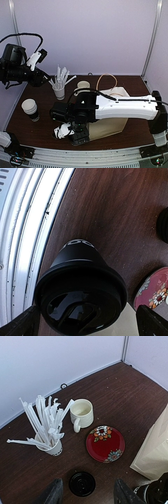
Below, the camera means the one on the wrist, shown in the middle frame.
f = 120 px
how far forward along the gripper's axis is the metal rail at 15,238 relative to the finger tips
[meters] 0.101 m.
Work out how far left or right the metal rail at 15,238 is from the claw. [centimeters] 11.9 cm to the left.
